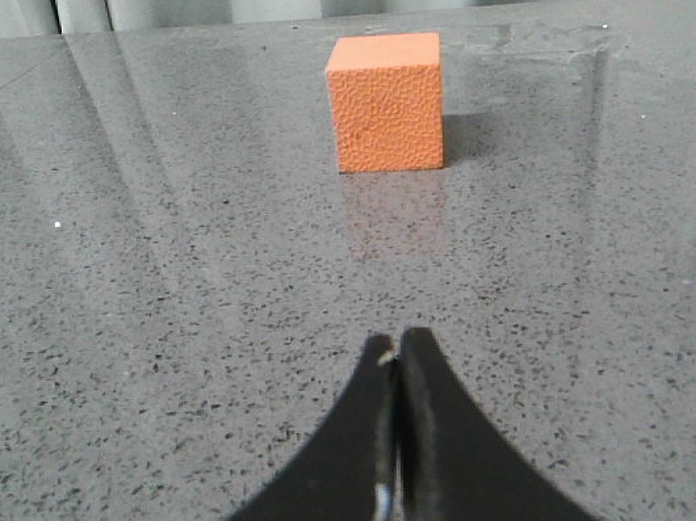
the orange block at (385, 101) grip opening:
5.9 centimetres
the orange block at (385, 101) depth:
33.8 centimetres
